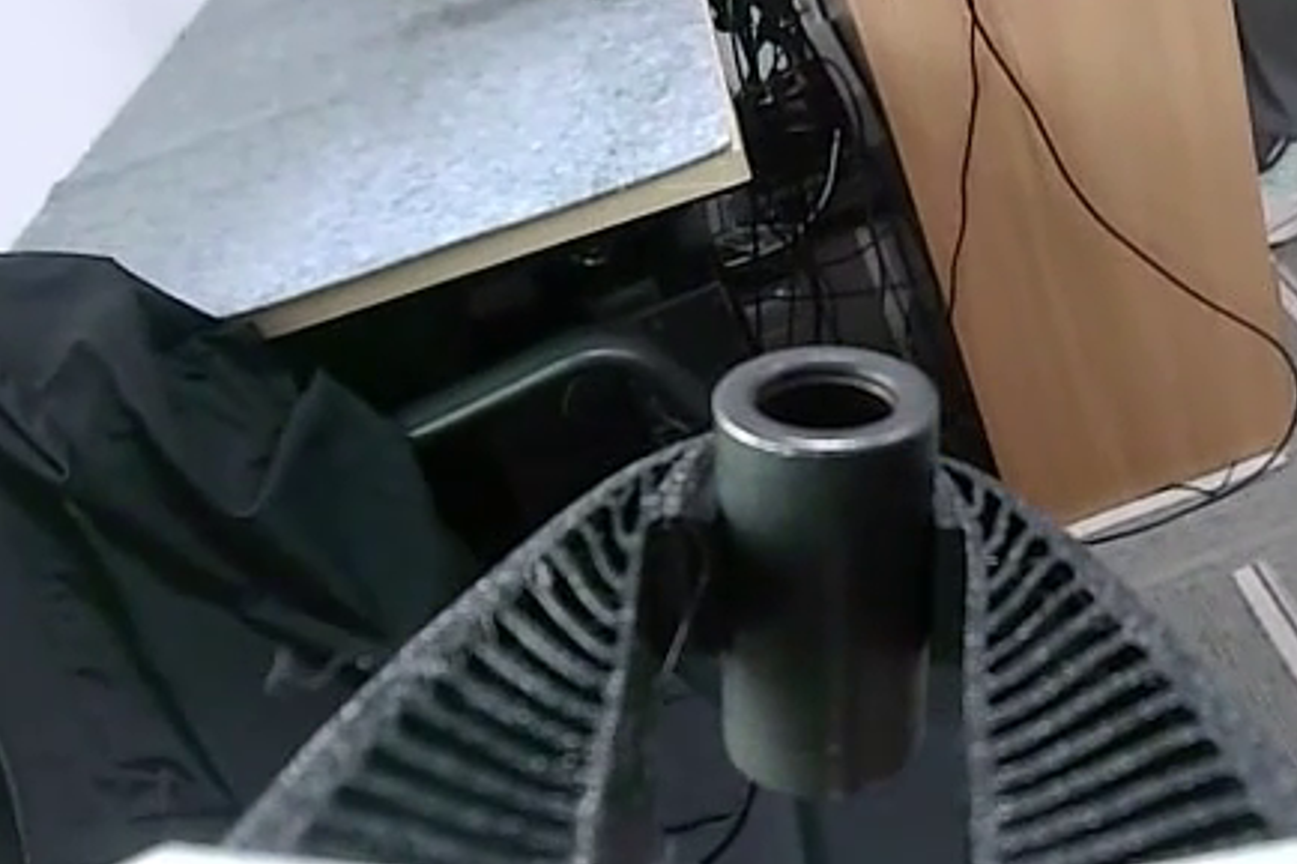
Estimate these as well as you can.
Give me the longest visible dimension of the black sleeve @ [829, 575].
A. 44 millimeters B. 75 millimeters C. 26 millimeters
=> A
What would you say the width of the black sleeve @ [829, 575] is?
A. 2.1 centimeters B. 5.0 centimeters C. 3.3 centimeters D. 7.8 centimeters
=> A
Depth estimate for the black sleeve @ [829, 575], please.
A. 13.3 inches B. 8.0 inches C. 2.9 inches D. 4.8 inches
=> D
